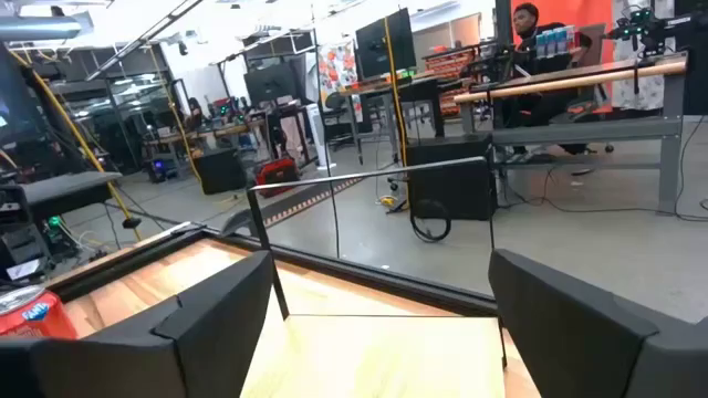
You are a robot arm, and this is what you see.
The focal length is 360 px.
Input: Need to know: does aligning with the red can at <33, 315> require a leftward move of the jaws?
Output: yes
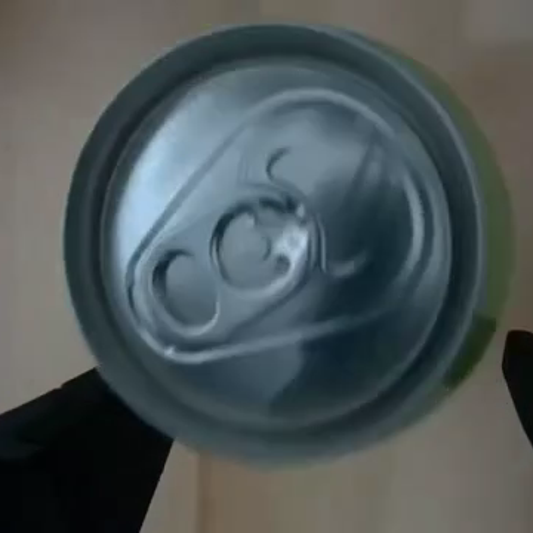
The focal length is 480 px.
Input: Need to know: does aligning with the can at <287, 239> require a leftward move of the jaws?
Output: yes
